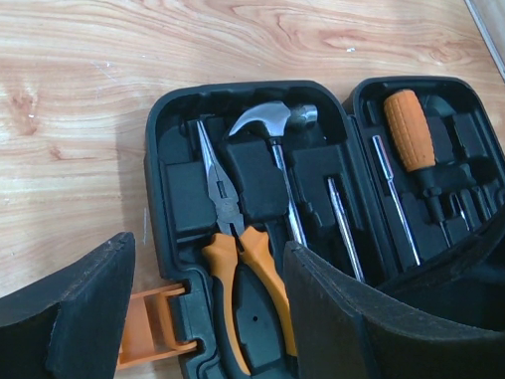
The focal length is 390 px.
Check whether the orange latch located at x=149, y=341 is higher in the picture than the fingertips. no
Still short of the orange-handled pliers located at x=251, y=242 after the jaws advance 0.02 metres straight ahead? yes
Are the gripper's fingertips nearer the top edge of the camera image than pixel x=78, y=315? yes
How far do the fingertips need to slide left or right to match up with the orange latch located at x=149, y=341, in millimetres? left 32
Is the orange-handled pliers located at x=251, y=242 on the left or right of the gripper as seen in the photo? right
